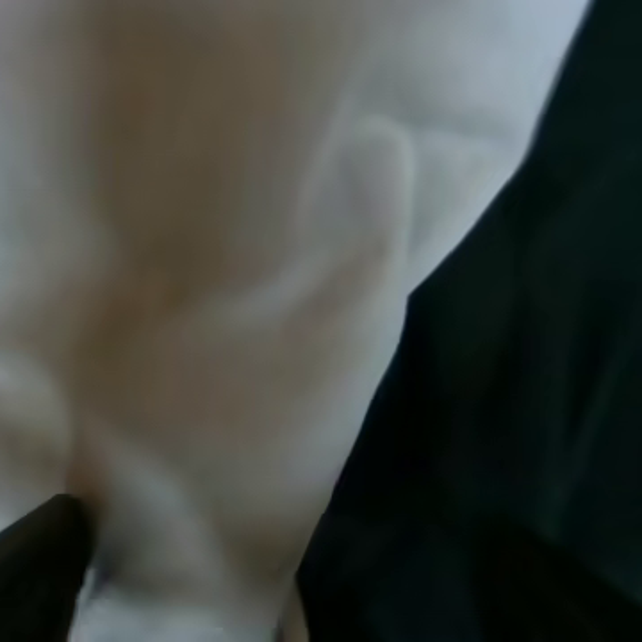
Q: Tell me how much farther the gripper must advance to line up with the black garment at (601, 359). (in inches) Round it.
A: 1 in more.
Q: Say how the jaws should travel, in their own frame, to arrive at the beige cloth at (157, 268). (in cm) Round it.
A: Move the gripper 2 cm left, 4 cm up and 2 cm forward.
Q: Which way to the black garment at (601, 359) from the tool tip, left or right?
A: Right, I think.
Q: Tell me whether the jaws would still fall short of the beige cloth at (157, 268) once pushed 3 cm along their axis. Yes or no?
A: No
